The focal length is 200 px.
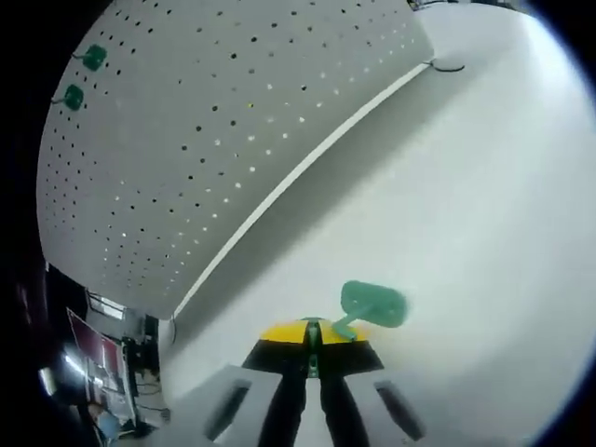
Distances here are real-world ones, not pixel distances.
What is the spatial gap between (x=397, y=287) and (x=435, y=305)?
28mm

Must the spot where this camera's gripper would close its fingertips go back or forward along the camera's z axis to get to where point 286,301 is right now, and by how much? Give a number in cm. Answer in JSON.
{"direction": "forward", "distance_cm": 3.5}

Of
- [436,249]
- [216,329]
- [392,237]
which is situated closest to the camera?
[436,249]

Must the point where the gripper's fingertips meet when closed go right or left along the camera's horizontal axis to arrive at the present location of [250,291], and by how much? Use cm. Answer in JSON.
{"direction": "left", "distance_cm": 7.6}

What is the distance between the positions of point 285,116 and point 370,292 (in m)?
0.183

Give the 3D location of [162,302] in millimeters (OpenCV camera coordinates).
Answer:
(-286, 142, 283)

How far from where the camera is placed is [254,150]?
0.194 m

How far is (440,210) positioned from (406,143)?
0.077m

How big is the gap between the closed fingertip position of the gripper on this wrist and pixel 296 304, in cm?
3.6

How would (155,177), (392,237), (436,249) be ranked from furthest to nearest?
(155,177)
(392,237)
(436,249)

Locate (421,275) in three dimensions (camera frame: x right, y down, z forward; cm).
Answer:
(6.8, 2.8, 10.5)

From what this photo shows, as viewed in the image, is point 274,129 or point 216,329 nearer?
point 274,129

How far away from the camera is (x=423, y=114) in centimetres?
15.2

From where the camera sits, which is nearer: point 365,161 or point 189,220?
point 365,161

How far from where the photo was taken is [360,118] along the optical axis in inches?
8.29

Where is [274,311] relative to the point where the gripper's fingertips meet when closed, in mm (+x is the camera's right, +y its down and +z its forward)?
(-44, 20, 38)

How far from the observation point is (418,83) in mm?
174

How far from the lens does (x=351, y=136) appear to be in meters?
0.206

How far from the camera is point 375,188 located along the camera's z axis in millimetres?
155

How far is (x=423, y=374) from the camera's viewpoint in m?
0.075

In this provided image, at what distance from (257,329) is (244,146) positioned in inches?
7.33

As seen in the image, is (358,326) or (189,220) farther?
(189,220)

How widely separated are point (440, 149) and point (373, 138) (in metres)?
0.074

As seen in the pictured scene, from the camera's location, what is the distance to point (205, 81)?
126mm

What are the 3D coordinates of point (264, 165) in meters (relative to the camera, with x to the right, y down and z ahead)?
(-0.051, -0.072, 0.210)

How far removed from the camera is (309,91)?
0.562ft

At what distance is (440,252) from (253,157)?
0.195m
